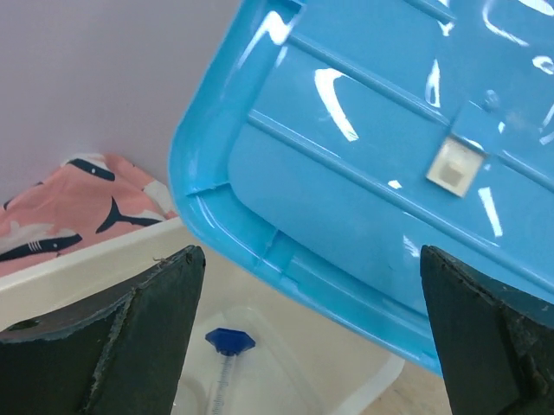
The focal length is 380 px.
How far away does the spot at (244, 310) sit from the point where this was shot, in inches? Answer in a sentence. The spot at (244, 310) has a depth from the camera of 19.6 inches.
How far away does the spot at (22, 226) sit from the point where this was shot, in inches? Answer in a sentence. Along the camera's viewing axis, the spot at (22, 226) is 17.8 inches out.
Which of these two is further from the camera: the spot at (161, 188), the spot at (381, 67)? Answer in a sentence. As for the spot at (161, 188) and the spot at (381, 67), the farther away is the spot at (161, 188).
From where the camera sits, does the spot at (391, 300) lie nearer than the spot at (439, 293)? Reply YES or NO. NO
The spot at (439, 293) is how far from the spot at (391, 300), in inches? Answer in a sentence. A straight line from the spot at (391, 300) to the spot at (439, 293) would be 2.2 inches long.
